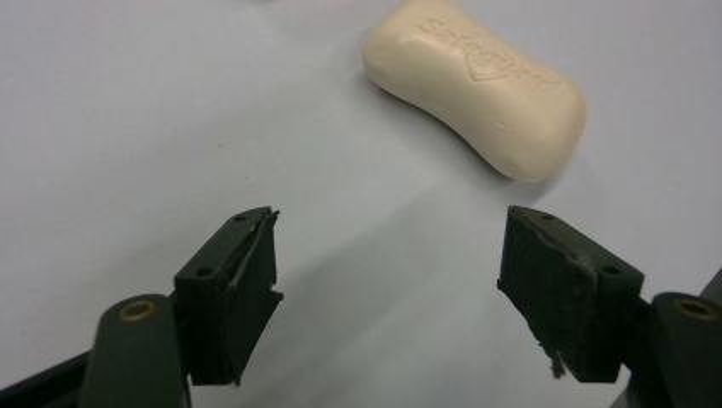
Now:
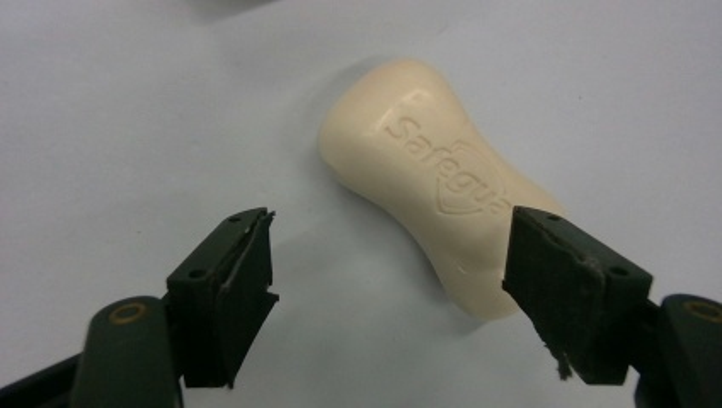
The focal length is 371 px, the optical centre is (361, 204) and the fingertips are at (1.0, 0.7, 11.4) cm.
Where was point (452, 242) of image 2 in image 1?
[488, 106]
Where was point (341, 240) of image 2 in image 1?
[392, 143]
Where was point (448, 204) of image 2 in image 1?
[479, 73]
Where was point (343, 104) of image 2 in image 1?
[382, 22]
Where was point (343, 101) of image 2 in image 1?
[378, 22]
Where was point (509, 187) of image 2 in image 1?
[525, 62]
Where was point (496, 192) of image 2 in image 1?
[515, 64]
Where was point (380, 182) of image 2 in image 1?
[420, 71]
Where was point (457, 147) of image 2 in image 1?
[475, 36]
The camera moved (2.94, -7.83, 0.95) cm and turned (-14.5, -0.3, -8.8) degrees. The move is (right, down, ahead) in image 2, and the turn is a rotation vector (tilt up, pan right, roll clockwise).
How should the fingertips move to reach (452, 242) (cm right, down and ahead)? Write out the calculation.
In image 1: (488, 106)
Lens distortion: small
With the camera's turn undone = (488, 106) rotated by (14.5, 0.3, 8.8) degrees = (526, 20)
Disparity in y = 20 − 242 = -222 px
Pixels from centre = 20 − 204 = -184 px
Depth = (focal length × move down − pixels from centre × move ahead) ÷ disparity = (371 × (-7.83) − (-184) × 0.95) ÷ (-222) = (-2904.93 − (-174.8)) ÷ (-222) = -2730.13 ÷ (-222) = 12.3 cm
Right of the camera = (x − centre x) × depth ÷ focal length = (452 − 361) × 12.3 ÷ 371 = 3.0 cm
Down from the camera = (y − centre y) × depth ÷ focal length = (242 − 204) × 12.3 ÷ 371 = 1.3 cm
From the fingertips = (right, down, depth) − fingertips = (3.0, 1.3, 12.3) − (1.0, 0.7, 11.4) = (2.0, 0.6, 0.9) cm
Between the fingers? maybe
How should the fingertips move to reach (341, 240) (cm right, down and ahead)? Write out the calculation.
In image 1: (392, 143)
Lens distortion: small
With the camera's turn undone = (392, 143) rotated by (14.5, 0.3, 8.8) degrees = (414, 47)
Disparity in y = 47 − 240 = -193 px
Pixels from centre = 47 − 204 = -157 px
Depth = (focal length × move down − pixels from centre × move ahead) ÷ disparity = (371 × (-7.83) − (-157) × 0.95) ÷ (-193) = (-2904.93 − (-149.15)) ÷ (-193) = -2755.78 ÷ (-193) = 14.3 cm
Right of the camera = (x − centre x) × depth ÷ focal length = (341 − 361) × 14.3 ÷ 371 = -0.8 cm
Down from the camera = (y − centre y) × depth ÷ focal length = (240 − 204) × 14.3 ÷ 371 = 1.4 cm
From the fingertips = (right, down, depth) − fingertips = (-0.8, 1.4, 14.3) − (1.0, 0.7, 11.4) = (-1.8, 0.7, 2.9) cm
Between the fingers? no
